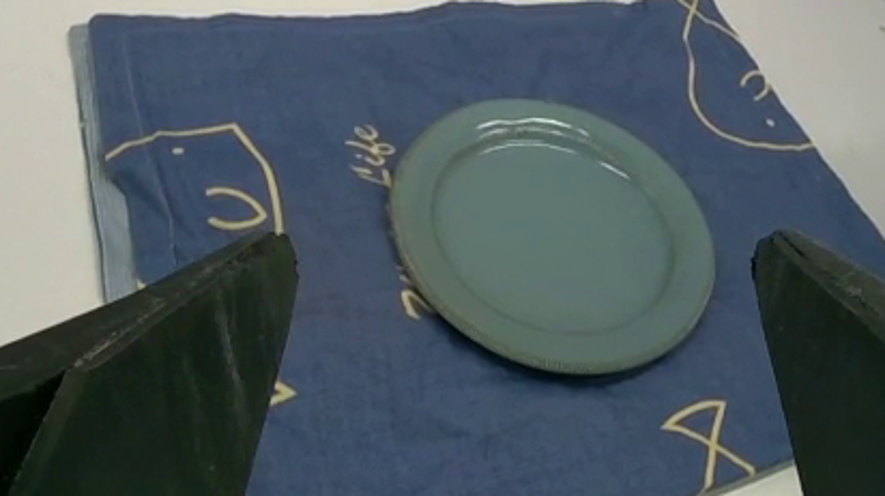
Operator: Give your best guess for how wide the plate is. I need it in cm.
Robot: approximately 21.6 centimeters
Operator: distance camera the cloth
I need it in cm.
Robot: approximately 43.0 centimeters
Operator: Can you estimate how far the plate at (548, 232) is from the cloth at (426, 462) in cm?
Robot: approximately 17.4 centimeters
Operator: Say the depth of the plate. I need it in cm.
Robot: approximately 55.4 centimeters
